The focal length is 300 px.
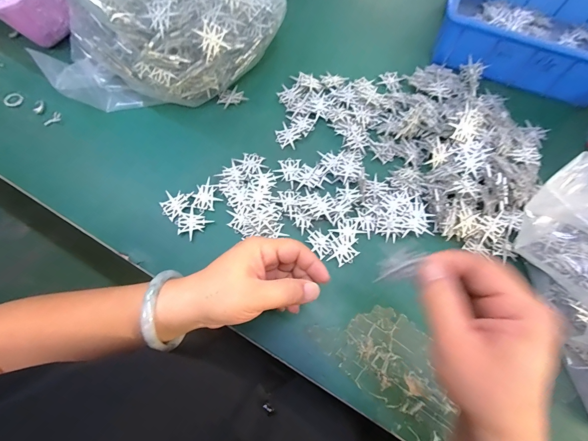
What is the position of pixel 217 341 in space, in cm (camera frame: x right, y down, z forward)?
(-8.7, 13.9, 34.0)

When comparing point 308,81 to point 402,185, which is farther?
point 308,81

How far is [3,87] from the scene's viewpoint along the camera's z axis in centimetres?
41.0

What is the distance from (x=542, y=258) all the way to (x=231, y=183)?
0.353 m

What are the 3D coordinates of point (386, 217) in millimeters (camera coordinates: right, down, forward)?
(106, -2, 345)

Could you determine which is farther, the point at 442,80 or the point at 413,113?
the point at 442,80

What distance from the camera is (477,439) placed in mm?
171

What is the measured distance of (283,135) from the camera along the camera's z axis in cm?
39.2

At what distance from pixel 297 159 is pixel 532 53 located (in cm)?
32.2

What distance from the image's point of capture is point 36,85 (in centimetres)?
40.8

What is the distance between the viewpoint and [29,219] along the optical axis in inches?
39.80

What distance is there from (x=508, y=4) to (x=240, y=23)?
16.07 inches

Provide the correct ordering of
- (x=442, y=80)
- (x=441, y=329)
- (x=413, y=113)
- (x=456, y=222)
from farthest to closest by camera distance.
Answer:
(x=442, y=80) → (x=413, y=113) → (x=456, y=222) → (x=441, y=329)

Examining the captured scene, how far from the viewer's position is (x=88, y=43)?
1.209ft

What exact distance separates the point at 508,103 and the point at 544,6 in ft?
0.603

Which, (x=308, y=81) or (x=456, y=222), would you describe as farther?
(x=308, y=81)

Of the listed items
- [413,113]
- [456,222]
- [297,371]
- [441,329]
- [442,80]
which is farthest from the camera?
[442,80]

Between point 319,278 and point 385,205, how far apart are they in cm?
14.1

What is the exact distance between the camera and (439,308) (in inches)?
7.09

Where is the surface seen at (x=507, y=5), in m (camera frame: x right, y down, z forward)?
(0.320, -0.320, 0.466)

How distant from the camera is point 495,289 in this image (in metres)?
0.172

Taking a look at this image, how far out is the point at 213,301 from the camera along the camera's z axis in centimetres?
22.7

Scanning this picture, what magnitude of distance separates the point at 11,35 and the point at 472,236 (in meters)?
0.661
